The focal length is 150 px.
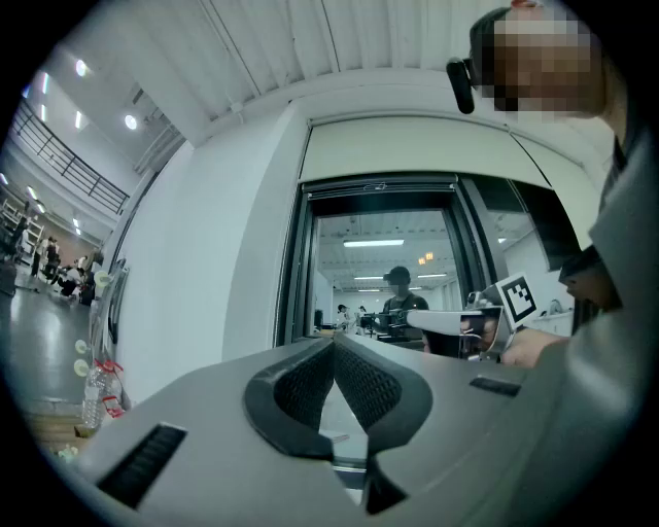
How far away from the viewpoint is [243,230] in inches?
17.01

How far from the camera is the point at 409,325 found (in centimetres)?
20.5

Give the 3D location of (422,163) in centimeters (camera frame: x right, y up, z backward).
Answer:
(46.7, 50.2, -63.8)

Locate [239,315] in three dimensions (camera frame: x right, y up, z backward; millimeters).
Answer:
(-257, -152, -389)

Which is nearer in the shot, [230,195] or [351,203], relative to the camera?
[230,195]

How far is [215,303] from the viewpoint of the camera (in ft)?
1.202

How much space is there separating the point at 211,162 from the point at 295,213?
27.82 inches

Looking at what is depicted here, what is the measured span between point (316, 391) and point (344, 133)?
1210mm

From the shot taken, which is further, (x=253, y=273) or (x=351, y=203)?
(x=351, y=203)

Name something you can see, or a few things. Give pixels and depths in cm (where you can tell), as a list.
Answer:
- roller blind [412, 152]: 67.5 cm
- window [383, 273]

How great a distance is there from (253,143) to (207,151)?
0.633 meters

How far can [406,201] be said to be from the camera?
74.0 centimetres

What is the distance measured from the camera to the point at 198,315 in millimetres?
367

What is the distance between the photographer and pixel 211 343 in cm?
32.7

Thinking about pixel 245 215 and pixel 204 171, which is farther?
pixel 204 171

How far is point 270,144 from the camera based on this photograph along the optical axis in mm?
601

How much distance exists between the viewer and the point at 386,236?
3152 millimetres

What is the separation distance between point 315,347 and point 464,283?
0.824 meters
